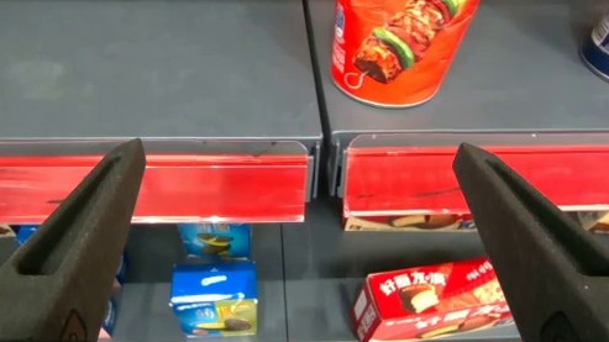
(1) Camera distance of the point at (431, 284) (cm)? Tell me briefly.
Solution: 47.2 centimeters.
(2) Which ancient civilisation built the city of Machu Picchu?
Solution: The Inca civilisation
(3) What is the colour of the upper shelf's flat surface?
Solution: Dark grey
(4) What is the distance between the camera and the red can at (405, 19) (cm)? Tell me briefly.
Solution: That's 19.3 centimeters.
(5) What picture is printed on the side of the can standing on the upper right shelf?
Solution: The can shows a picture of skewered food with pieces of green.
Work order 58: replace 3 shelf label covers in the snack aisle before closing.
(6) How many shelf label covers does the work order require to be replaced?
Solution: The work order requires 3 shelf label covers to be replaced.
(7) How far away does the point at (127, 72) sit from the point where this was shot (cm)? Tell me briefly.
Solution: The depth is 23.3 centimeters.
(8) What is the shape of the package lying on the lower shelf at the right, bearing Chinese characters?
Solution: A rectangular box
